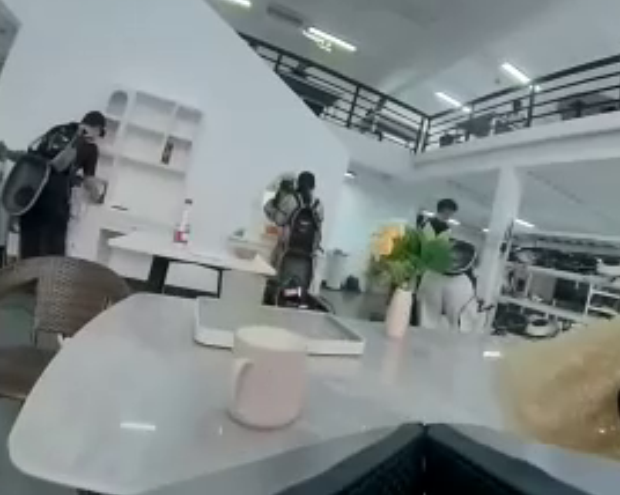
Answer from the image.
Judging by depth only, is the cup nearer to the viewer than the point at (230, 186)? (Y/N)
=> Y.
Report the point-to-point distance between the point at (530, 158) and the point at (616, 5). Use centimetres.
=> 219
